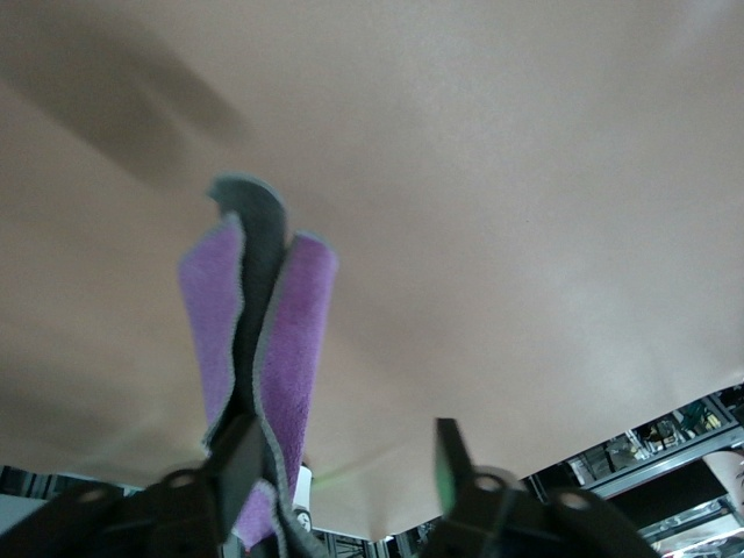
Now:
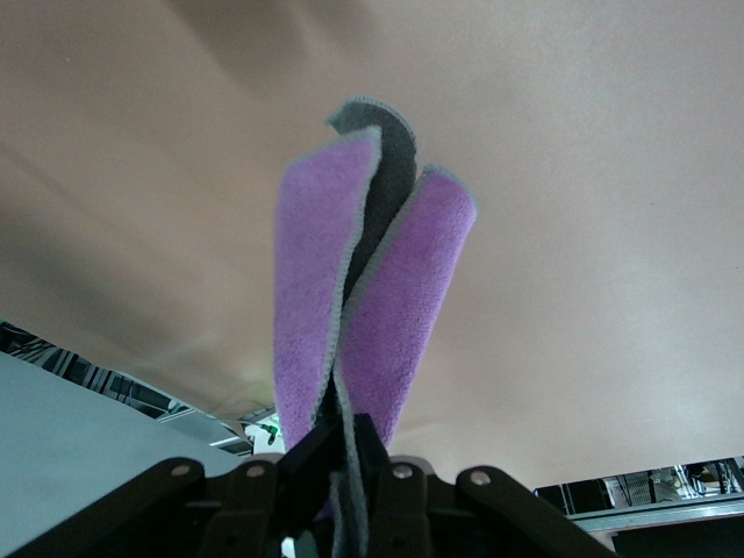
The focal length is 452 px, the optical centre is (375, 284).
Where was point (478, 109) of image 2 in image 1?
[361, 170]
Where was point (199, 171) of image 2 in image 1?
[115, 265]
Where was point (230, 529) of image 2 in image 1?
on the gripper
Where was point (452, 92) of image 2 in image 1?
[336, 160]
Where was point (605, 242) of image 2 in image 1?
[499, 257]
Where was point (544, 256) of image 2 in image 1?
[451, 279]
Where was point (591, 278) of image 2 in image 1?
[496, 290]
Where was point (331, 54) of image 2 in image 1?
[221, 146]
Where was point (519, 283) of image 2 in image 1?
[435, 306]
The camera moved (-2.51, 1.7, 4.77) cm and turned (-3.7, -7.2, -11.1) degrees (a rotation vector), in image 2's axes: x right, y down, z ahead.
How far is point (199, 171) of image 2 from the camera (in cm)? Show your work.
In image 1: (115, 265)
Lens distortion: small
Corrected for the turn = (115, 265) rotated by (3.7, 7.2, 11.1) degrees = (194, 196)
Parallax in y = 196 − 171 = 25 px
Pixels from centre = 196 − 284 = -88 px
Depth = (focal length × move down − pixels from centre × move ahead) / parallax = (452 × 1.7 − (-88) × 4.77) / 25 = (768.4 − (-419.76)) / 25 = 1188.16 / 25 = 47.5 cm
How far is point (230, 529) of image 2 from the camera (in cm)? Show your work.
In image 1: it moves with the camera, so can't triangulate
Depth by eye ≈ 8.8 cm
